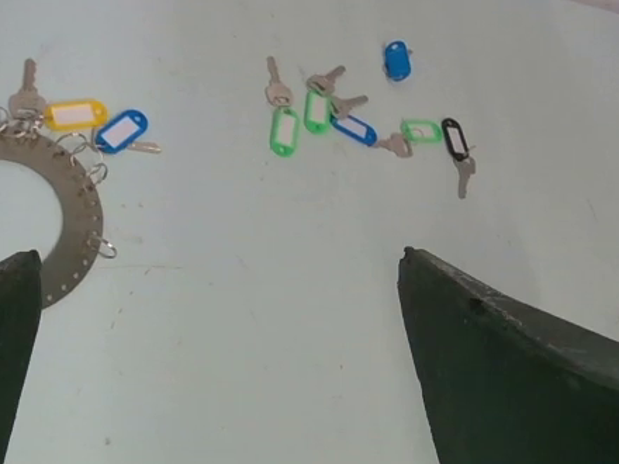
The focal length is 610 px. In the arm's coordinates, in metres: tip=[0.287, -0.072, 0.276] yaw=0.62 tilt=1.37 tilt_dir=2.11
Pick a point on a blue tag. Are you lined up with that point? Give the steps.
Blue tag: at (120, 128)
Going straight down, the gripper lands at: (70, 412)
Error right in the image ≈ 0.014 m
Error up in the image ≈ 0.206 m
Image right, in the arm's axes = (cos(yaw), sin(yaw)) = (cos(0.62), sin(0.62)) = (0.814, 0.581)
Image up, in the arm's axes = (-sin(yaw), cos(yaw)) = (-0.581, 0.814)
Move = error right × image right + error up × image up = 0.014 × (0.814, 0.581) + 0.206 × (-0.581, 0.814) = (-0.108, 0.176) m
New position = tip + move = (0.287, -0.072) + (-0.108, 0.176) = (0.179, 0.104) m
Distance to move = √((-0.108)² + 0.176²) = 0.206 m
Lined up (within 0.02 m)? 0.206 ≥ 0.02, so no
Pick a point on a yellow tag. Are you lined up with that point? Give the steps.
Yellow tag: at (75, 116)
Going straight down, the gripper lands at: (70, 412)
Error right in the image ≈ -0.020 m
Error up in the image ≈ 0.211 m
Image right, in the arm's axes = (cos(yaw), sin(yaw)) = (cos(0.62), sin(0.62)) = (0.814, 0.581)
Image up, in the arm's axes = (-sin(yaw), cos(yaw)) = (-0.581, 0.814)
Move = error right × image right + error up × image up = -0.020 × (0.814, 0.581) + 0.211 × (-0.581, 0.814) = (-0.139, 0.160) m
New position = tip + move = (0.287, -0.072) + (-0.139, 0.160) = (0.148, 0.088) m
Distance to move = √((-0.139)² + 0.160²) = 0.212 m
Lined up (within 0.02 m)? 0.212 ≥ 0.02, so no
